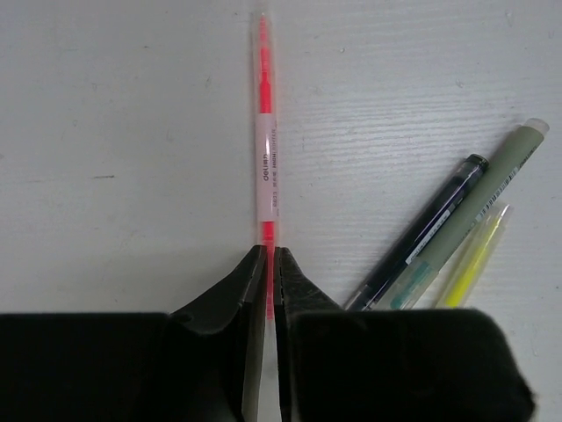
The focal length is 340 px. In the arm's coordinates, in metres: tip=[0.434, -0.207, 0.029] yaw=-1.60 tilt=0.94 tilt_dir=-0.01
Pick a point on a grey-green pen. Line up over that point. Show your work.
Grey-green pen: at (522, 142)
Where the gripper would land: (271, 251)
Gap right in the image ≈ 0.113 m
Gap up in the image ≈ 0.048 m
Image right, in the arm's axes = (cos(yaw), sin(yaw)) = (cos(-1.60), sin(-1.60)) = (-0.029, -1.000)
Image up, in the arm's axes = (-sin(yaw), cos(yaw)) = (1.000, -0.029)
Move = gap right × image right + gap up × image up = 0.113 × (-0.029, -1.000) + 0.048 × (1.000, -0.029) = (0.045, -0.114) m
New position = tip + move = (0.434, -0.207) + (0.045, -0.114) = (0.479, -0.321) m
Distance to move = √(0.045² + (-0.114)²) = 0.123 m
Lined up already (within 0.02 m)? 0.123 ≥ 0.02, so no
